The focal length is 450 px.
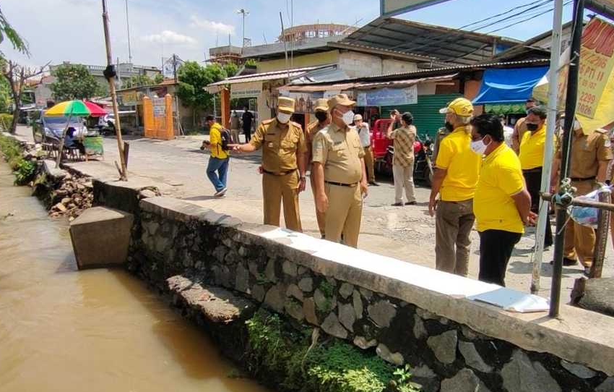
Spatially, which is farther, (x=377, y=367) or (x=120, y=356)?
(x=120, y=356)

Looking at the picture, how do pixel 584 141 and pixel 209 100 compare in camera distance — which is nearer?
pixel 584 141

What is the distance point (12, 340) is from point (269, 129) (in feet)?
10.9

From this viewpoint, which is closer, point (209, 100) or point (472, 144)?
point (472, 144)

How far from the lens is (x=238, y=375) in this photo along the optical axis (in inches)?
148

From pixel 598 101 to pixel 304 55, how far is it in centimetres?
1692

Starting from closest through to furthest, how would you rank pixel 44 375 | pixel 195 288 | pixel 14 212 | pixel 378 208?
1. pixel 44 375
2. pixel 195 288
3. pixel 378 208
4. pixel 14 212

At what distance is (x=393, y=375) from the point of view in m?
2.78

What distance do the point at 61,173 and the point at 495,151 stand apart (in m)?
11.5

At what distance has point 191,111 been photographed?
30.7 meters

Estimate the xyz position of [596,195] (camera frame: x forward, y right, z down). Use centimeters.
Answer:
(316, 201, 0)

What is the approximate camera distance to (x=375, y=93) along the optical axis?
40.2 feet

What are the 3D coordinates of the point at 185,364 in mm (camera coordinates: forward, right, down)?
(3916, -1054, 1455)

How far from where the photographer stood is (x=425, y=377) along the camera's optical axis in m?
2.66

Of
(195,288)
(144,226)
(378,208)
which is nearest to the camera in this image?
(195,288)

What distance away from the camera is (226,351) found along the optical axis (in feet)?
13.2

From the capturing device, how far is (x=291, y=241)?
3.78 m

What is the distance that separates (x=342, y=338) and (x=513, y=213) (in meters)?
1.52

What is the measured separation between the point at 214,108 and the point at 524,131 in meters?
21.7

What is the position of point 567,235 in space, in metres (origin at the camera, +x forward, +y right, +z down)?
(5.04, 2.89, 0.44)

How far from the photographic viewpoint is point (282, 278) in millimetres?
3776

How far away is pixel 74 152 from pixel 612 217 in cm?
1559

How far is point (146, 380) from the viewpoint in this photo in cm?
362
